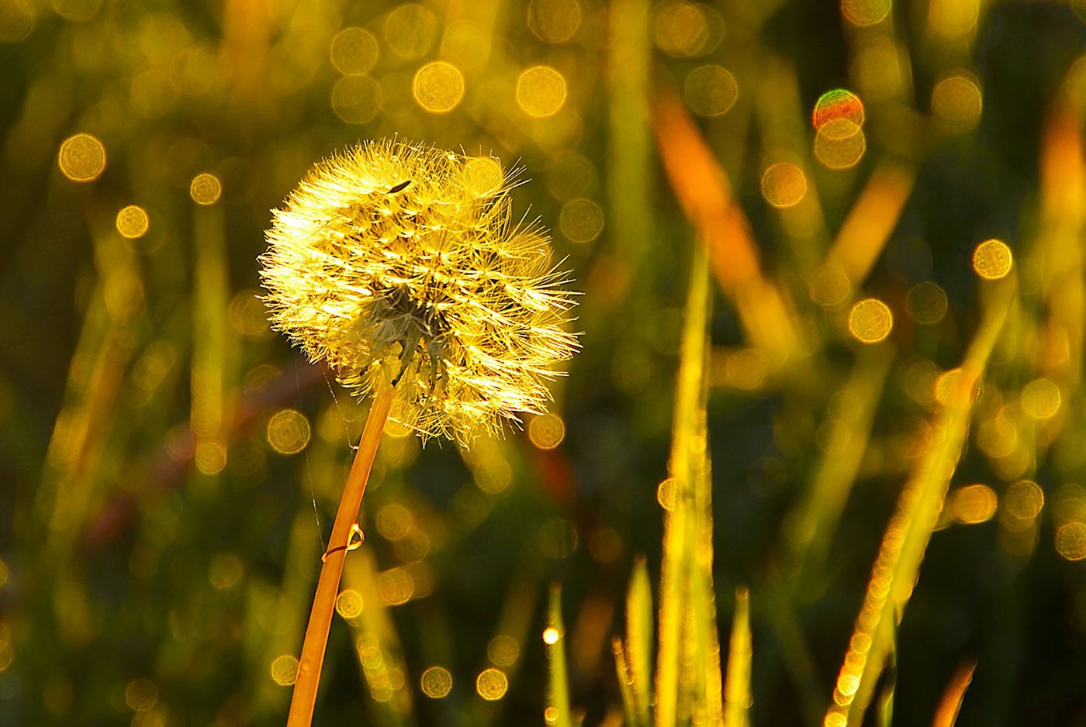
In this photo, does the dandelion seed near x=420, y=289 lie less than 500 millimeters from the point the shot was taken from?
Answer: yes
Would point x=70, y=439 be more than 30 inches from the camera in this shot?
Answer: no
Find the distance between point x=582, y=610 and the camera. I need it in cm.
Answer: 30.8 centimeters
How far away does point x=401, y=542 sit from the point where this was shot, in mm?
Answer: 325 millimeters
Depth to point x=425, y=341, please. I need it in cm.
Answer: 21.8 centimeters
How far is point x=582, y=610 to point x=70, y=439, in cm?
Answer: 9.7 centimeters
